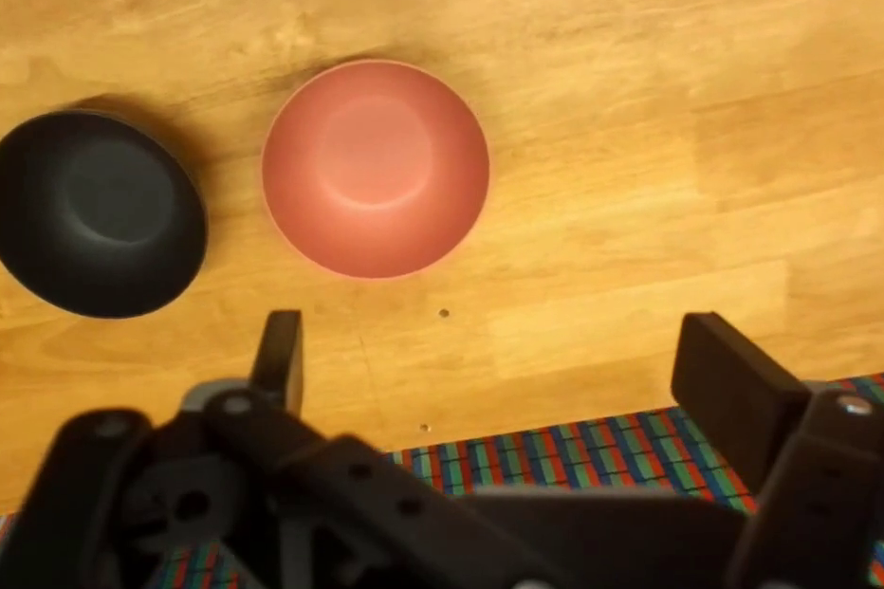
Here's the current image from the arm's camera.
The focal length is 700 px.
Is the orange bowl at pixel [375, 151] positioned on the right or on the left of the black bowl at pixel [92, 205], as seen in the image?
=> right
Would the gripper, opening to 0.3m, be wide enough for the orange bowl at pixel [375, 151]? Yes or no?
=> Yes
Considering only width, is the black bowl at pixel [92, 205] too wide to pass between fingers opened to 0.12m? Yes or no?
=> Yes
